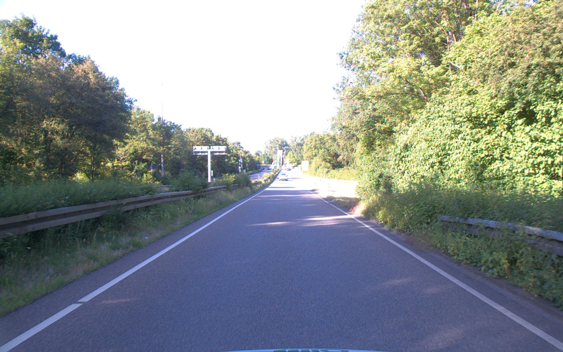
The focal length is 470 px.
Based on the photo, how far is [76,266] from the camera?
7451 mm

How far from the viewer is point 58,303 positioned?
565 centimetres

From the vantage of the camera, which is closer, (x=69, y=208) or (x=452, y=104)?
(x=69, y=208)

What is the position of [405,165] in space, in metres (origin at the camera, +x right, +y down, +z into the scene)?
(5.78, -0.34, 22.80)

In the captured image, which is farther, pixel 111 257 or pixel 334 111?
pixel 334 111

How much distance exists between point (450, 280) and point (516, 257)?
101 cm

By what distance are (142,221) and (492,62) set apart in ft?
33.3

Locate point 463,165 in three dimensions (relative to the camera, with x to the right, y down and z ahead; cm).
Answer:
(496, -20, 1323)

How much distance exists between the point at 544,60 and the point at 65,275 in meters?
10.7

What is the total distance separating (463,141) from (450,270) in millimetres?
6969

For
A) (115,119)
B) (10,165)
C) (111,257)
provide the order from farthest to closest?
1. (115,119)
2. (10,165)
3. (111,257)

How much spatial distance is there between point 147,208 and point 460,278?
946 cm

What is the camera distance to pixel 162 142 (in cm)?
5356

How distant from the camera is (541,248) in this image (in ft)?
21.1

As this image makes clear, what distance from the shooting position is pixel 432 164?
1728 cm

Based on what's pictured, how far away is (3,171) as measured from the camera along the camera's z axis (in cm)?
2719

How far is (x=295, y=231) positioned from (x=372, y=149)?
77.3ft

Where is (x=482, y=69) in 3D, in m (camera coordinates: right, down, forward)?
(5.39, -2.72, 13.00)

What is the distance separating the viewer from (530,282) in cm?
628

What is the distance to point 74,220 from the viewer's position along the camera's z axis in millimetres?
8898

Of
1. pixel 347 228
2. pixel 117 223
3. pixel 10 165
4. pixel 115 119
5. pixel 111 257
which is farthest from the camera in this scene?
pixel 115 119

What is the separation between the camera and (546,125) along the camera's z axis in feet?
40.0

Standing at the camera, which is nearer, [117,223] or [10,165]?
[117,223]
